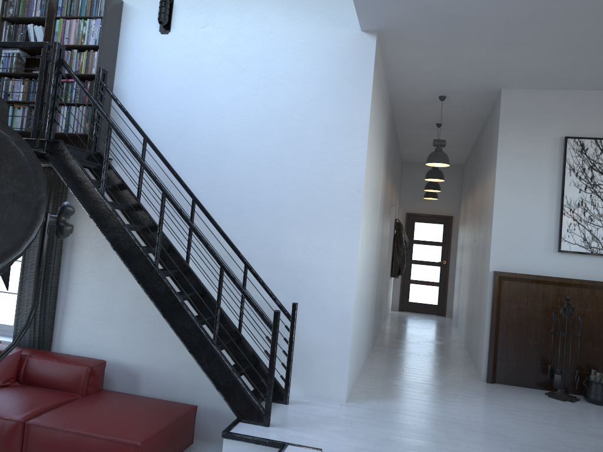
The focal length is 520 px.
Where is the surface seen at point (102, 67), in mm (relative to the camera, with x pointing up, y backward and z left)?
(1341, -5079, 1935)

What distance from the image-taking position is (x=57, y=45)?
4.37 meters

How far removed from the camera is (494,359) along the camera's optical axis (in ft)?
18.7

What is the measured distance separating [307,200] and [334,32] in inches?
62.0

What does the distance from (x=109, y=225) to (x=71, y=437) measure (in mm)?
1593

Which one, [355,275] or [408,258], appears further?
[408,258]

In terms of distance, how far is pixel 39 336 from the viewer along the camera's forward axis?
16.8 ft

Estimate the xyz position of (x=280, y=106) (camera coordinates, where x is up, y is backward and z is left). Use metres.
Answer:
(0.92, -4.87, 0.20)

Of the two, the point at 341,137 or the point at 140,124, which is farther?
the point at 140,124

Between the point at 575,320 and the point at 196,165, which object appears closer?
the point at 196,165

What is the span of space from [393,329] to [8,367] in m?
5.96

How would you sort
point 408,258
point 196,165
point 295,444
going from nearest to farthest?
point 295,444 < point 196,165 < point 408,258

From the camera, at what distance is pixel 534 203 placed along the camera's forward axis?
19.1ft

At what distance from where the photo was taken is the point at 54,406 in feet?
14.1

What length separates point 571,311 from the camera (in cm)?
538

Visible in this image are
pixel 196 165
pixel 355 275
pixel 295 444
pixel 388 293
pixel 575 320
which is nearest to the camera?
pixel 295 444

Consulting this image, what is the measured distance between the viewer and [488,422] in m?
4.34

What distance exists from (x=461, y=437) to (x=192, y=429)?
7.41 ft

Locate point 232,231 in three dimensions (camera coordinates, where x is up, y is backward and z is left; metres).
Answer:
(-0.24, -4.87, 0.65)

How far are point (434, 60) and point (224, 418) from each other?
158 inches

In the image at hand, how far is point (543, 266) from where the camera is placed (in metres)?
5.73

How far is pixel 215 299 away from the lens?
484 centimetres

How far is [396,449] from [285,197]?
2.27 m
